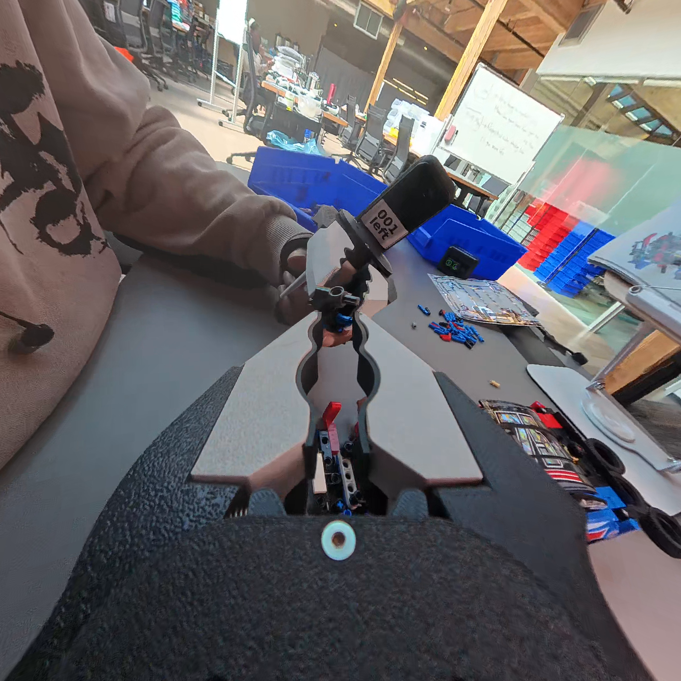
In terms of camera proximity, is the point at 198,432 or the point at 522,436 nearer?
the point at 198,432

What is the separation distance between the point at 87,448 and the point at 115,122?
0.263 metres

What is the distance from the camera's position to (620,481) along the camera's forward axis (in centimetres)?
30.5

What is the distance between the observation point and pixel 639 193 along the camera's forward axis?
341.9 cm

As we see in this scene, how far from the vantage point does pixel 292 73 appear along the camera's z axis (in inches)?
154.69

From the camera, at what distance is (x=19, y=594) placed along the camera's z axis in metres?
0.121

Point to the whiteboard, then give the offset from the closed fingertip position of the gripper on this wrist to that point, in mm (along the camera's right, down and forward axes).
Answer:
(504,125), offset (1465, -1903, 2394)

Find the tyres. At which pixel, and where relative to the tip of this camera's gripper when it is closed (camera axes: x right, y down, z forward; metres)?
[659,530], offset (0.315, 0.202, 0.129)

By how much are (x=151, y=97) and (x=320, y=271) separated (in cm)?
501.6

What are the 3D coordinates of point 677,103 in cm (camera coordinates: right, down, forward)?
(404.2, -284.6, 342.9)

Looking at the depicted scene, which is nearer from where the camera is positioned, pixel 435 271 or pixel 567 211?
pixel 435 271

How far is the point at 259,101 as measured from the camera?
270.6 centimetres

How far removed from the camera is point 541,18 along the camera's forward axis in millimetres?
4215

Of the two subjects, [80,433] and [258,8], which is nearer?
[80,433]

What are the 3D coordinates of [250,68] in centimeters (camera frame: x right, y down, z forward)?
(-73.4, -223.1, 234.2)

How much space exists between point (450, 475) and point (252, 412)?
5.2 cm

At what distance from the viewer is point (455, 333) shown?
1.472 ft

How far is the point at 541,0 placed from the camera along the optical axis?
397.8 centimetres

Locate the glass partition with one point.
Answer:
[608,191]

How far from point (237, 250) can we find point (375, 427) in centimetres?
28.1
